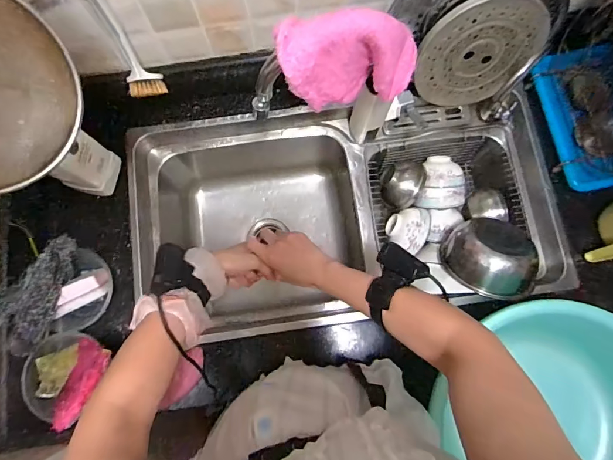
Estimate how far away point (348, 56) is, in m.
0.474
